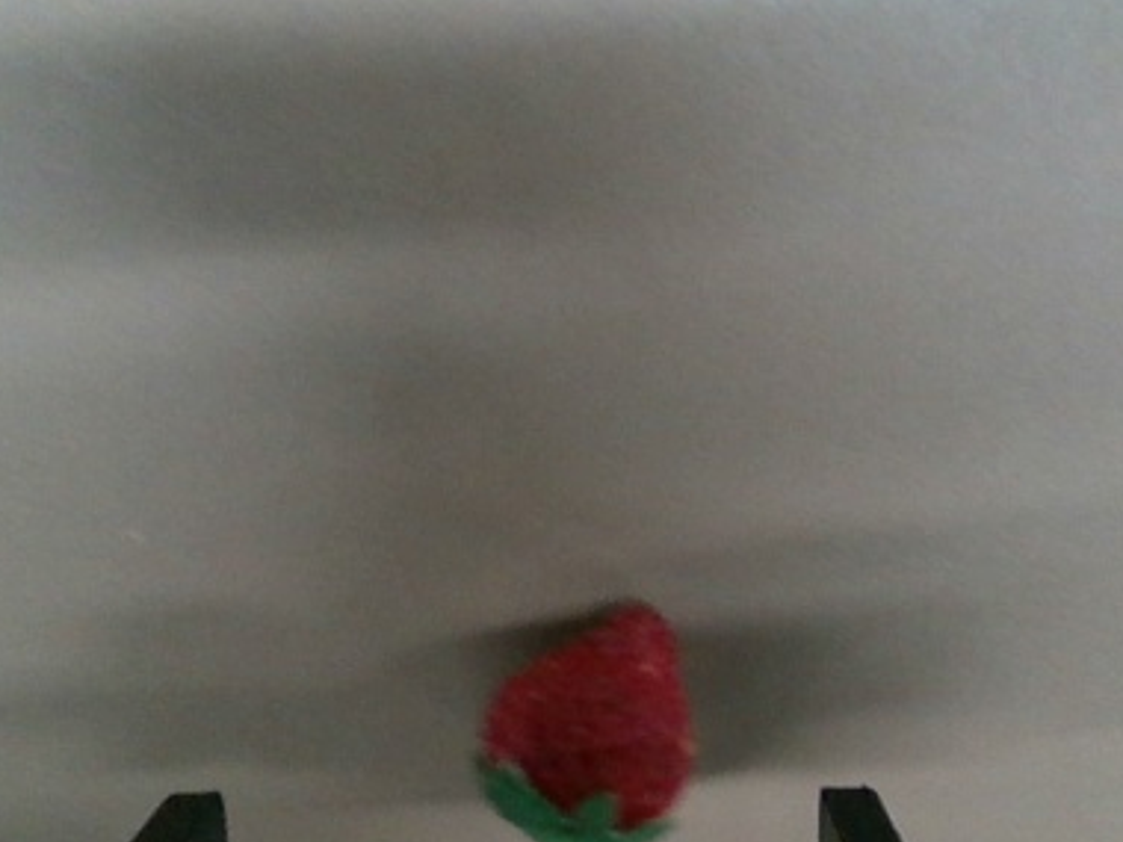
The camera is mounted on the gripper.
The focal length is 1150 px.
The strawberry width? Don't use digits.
thirty-three millimetres
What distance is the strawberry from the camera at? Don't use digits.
one hundred sixty-nine millimetres
